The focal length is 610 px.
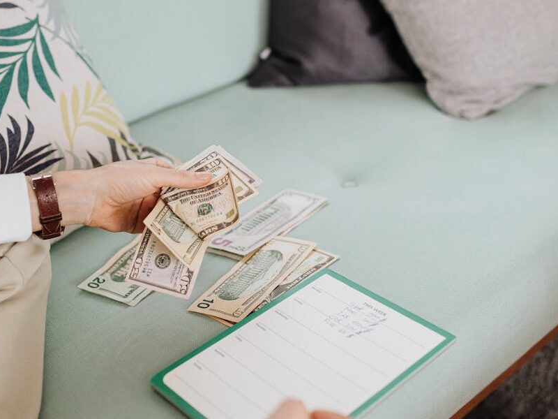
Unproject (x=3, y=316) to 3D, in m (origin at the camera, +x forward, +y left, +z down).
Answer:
(0.89, 0.40, 0.16)

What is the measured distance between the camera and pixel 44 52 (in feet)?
3.96

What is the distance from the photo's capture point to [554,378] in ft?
4.98

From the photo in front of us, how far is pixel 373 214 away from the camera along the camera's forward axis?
124 cm

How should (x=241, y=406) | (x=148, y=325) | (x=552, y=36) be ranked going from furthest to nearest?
(x=552, y=36), (x=148, y=325), (x=241, y=406)

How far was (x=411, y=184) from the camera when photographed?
4.33 ft

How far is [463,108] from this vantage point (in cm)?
159

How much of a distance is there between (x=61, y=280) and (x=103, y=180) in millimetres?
243

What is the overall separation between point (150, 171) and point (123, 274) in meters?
0.22

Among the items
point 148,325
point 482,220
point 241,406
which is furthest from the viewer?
point 482,220

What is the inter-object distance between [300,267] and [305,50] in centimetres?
87

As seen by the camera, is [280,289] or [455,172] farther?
[455,172]

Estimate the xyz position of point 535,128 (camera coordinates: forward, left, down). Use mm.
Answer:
(1501, -626, -199)

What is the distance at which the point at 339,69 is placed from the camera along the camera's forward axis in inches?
69.2

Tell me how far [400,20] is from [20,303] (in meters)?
1.19

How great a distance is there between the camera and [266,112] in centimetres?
168

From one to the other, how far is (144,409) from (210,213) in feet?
1.17

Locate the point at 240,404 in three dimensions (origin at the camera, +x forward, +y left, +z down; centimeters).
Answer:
(83, 5, 26)

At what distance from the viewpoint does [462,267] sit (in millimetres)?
1083

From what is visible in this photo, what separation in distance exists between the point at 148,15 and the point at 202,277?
31.8 inches

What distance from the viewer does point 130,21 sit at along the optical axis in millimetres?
1551

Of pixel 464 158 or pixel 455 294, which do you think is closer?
pixel 455 294
